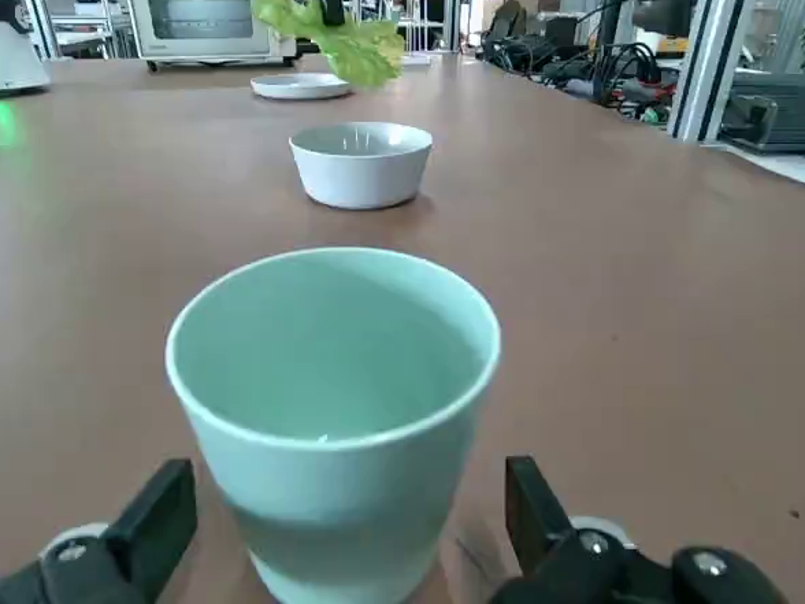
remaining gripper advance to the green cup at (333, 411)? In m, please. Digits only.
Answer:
0.02
